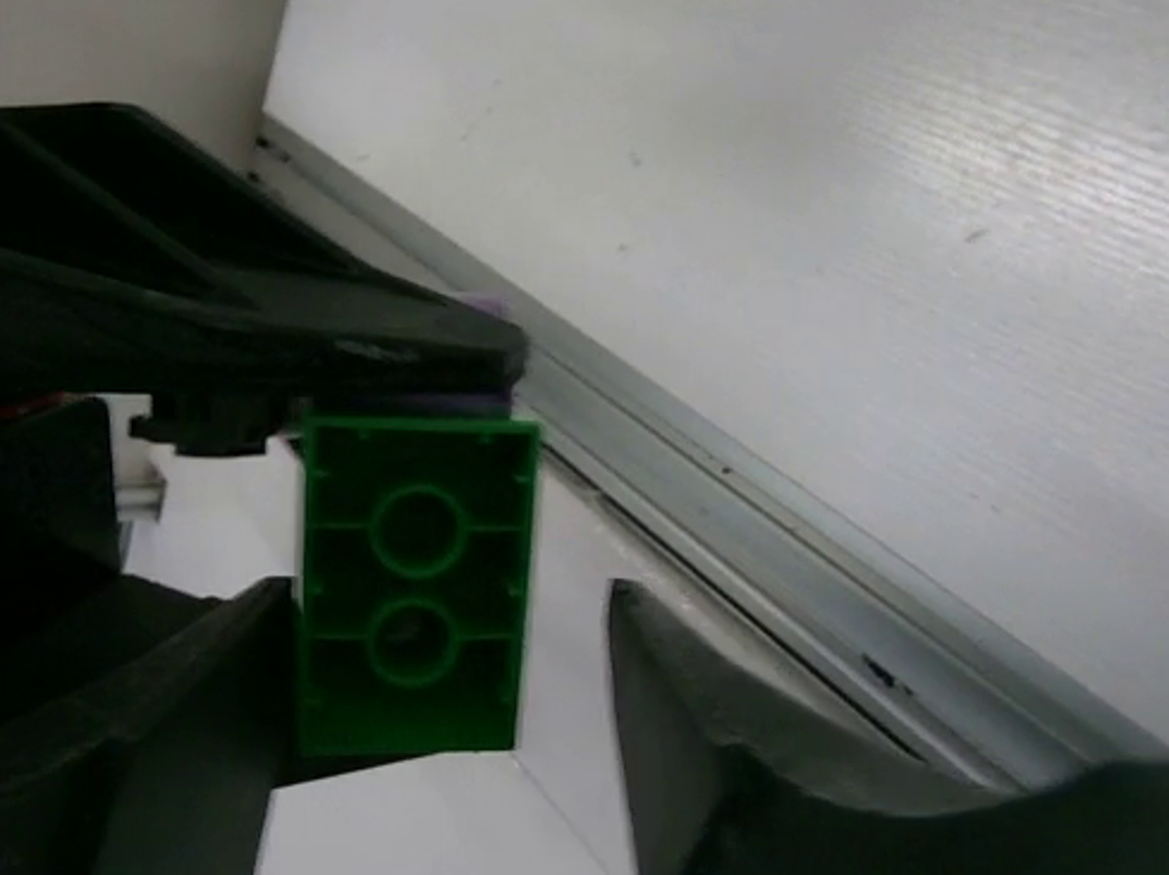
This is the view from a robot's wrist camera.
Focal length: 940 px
Does the green brick at 421,505 stretch wider than 2 cm? (yes/no)
Yes

Could you estimate how far the green brick at 421,505 is from the camera? (in centimetres)
Approximately 12.7 cm

The green brick at 421,505: how long? (in centimetres)
Approximately 4.6 cm

